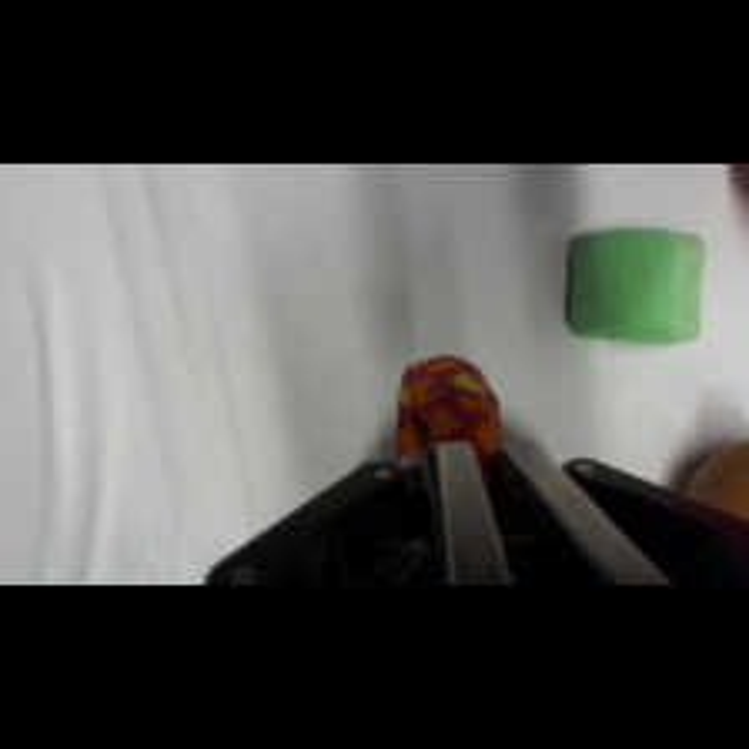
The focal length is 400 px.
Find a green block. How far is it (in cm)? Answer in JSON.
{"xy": [633, 285], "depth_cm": 29.2}
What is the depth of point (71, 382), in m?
0.337
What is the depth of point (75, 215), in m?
0.321
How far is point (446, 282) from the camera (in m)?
0.328
